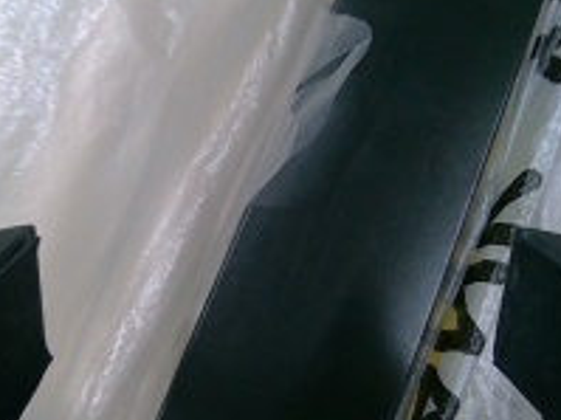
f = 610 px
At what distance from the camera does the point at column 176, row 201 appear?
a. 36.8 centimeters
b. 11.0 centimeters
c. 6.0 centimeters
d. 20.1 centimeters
d
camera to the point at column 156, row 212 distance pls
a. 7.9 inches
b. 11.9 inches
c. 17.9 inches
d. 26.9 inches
a
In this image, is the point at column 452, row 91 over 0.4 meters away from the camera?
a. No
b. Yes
a
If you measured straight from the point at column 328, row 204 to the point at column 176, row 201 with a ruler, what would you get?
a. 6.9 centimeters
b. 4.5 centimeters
a
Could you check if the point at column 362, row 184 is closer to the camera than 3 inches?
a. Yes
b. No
b
